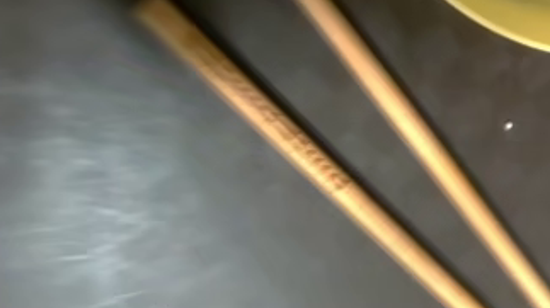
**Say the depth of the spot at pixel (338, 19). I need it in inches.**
5.5

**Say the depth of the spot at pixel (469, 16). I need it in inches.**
5.4

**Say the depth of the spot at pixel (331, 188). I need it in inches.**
6.3

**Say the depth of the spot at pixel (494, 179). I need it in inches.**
6.7

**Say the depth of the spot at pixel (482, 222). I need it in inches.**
6.9

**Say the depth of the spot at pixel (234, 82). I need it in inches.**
5.7

